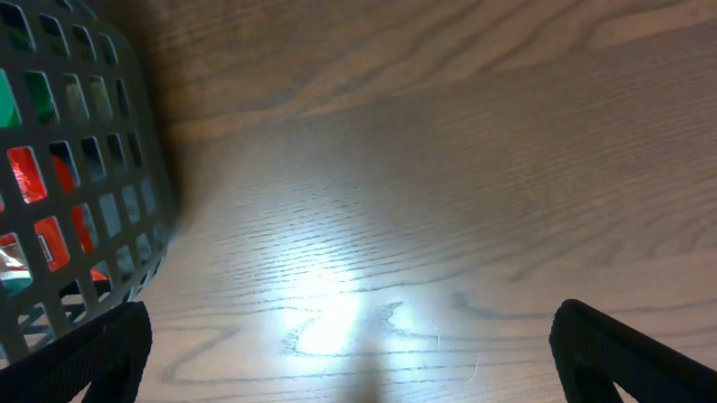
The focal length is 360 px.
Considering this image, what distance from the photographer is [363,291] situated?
33.5 cm

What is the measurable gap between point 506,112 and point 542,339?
212mm

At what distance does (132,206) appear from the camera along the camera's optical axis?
259 mm

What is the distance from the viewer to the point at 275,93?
0.291 metres

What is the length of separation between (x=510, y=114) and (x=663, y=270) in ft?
0.631

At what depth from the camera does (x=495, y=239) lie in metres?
0.311

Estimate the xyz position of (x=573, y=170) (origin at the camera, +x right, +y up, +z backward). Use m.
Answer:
(0.175, 0.023, -0.290)

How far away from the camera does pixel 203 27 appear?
28.1 cm

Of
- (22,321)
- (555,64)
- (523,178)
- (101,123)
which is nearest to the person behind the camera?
(22,321)

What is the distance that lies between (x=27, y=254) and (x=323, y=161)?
19.4cm

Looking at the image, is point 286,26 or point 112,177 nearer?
point 112,177

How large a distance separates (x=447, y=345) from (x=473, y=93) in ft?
0.753

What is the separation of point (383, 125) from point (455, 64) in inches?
2.78

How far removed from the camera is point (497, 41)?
268mm

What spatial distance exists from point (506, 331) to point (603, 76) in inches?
9.02

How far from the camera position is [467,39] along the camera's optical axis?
269 millimetres

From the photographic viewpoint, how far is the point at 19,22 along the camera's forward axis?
18.0 cm

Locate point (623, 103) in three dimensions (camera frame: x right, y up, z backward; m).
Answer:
(0.203, 0.073, -0.273)

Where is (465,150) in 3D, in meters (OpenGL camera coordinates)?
(0.089, 0.040, -0.292)

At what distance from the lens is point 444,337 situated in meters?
0.342

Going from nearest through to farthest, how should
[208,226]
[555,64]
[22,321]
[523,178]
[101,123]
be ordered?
[22,321], [101,123], [555,64], [523,178], [208,226]

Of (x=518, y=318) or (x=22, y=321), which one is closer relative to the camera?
(x=22, y=321)

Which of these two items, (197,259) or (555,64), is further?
(197,259)
